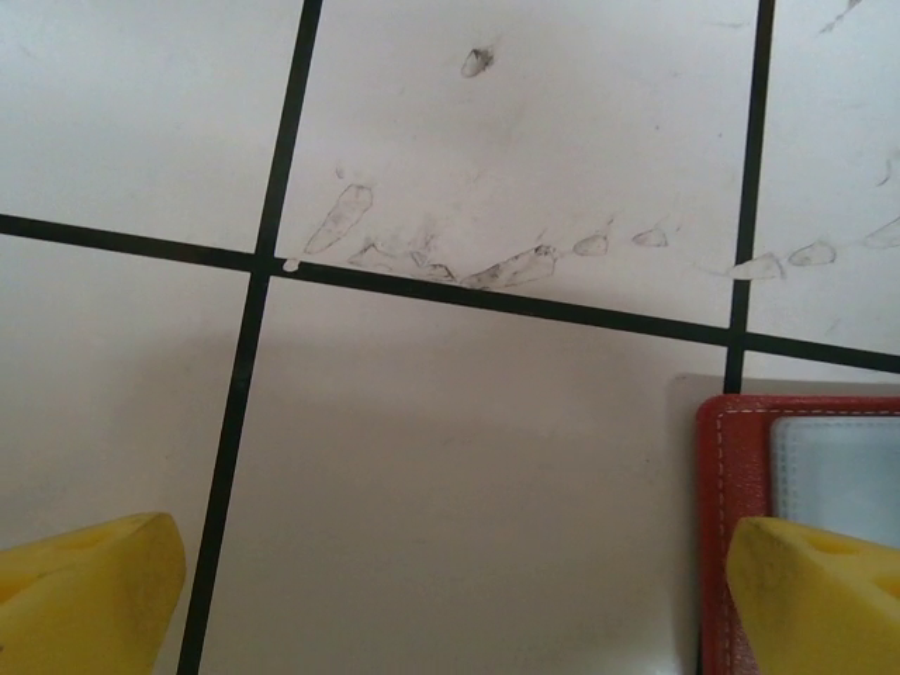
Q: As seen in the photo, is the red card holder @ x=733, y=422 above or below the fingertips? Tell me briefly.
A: In the photo, the red card holder @ x=733, y=422 is above the fingertips.
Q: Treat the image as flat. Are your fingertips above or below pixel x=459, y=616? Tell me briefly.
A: The fingertips appear above pixel x=459, y=616 in the image.
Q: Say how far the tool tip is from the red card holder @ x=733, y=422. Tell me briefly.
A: That's about 62 mm.
